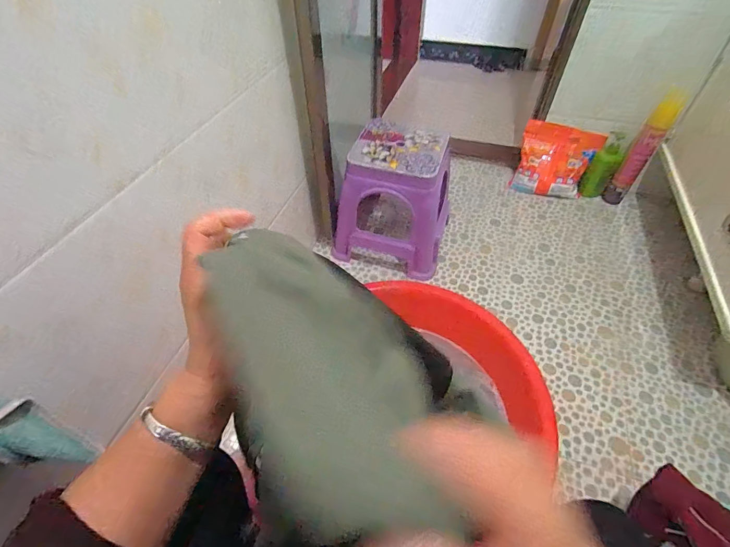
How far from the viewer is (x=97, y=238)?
0.47 meters

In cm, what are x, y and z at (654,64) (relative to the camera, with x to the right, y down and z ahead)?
(82.4, -59.5, 102.9)

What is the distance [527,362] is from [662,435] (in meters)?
0.40

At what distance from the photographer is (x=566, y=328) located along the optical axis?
978 millimetres

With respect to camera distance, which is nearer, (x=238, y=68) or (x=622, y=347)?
(x=238, y=68)

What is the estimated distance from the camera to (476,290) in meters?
1.06

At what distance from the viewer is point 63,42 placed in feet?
1.25

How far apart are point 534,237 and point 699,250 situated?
414 millimetres

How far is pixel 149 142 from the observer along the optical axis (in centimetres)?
50.8

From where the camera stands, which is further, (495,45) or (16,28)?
(495,45)

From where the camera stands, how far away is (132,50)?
1.477 feet

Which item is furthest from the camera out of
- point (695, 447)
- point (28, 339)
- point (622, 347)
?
point (622, 347)

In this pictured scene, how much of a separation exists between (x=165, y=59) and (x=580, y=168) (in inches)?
50.06

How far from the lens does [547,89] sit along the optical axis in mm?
1189

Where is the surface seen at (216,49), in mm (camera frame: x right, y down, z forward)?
(-244, -367, 591)

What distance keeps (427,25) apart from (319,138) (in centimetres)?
152.2

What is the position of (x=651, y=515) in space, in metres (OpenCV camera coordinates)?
(0.454, 0.385, 0.574)

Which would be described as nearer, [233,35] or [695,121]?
[233,35]

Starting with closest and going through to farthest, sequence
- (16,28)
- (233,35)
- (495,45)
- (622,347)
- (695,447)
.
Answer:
(16,28) < (233,35) < (695,447) < (622,347) < (495,45)

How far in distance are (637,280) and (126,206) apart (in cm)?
126.2

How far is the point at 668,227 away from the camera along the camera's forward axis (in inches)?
46.83

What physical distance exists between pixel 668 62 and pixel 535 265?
66.1 centimetres

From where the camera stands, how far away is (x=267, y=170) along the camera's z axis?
0.81m
